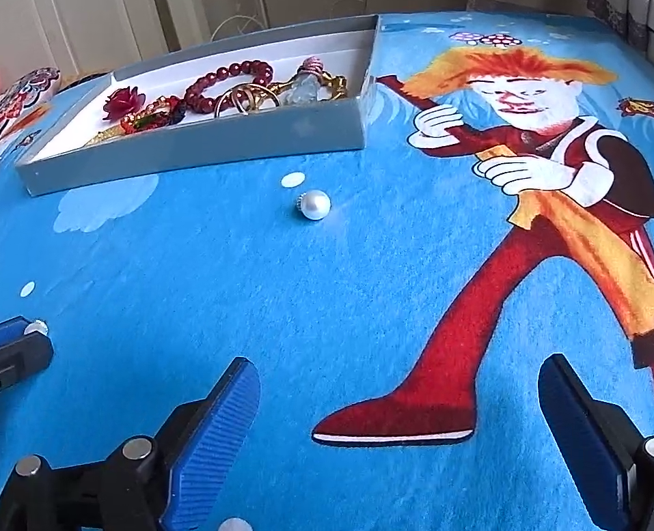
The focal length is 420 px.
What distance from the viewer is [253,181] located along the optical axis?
22.7cm

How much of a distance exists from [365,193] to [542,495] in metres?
0.15

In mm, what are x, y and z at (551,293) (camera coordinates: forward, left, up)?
(143, -84, -11)

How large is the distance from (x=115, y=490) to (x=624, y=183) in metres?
0.23

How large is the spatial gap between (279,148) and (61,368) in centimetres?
16.6

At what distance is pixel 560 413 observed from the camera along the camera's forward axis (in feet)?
0.28

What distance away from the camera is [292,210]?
8.02 inches

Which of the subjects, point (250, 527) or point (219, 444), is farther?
point (250, 527)

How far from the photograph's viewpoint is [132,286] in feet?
0.64

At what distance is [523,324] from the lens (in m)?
0.14

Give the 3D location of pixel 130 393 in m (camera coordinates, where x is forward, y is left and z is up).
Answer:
(0.154, 0.082, -0.051)

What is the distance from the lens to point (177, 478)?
7.1 centimetres

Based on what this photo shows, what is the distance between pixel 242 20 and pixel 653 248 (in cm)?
89.1

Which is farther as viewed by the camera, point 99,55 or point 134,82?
point 99,55

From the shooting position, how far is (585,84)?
0.24m

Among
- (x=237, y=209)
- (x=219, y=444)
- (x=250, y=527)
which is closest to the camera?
(x=219, y=444)

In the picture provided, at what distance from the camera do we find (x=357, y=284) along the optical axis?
0.547ft

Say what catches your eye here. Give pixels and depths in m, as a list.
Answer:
- cartoon-print sheet (398, 282): 0.162 m
- grey tray (206, 156): 0.244 m
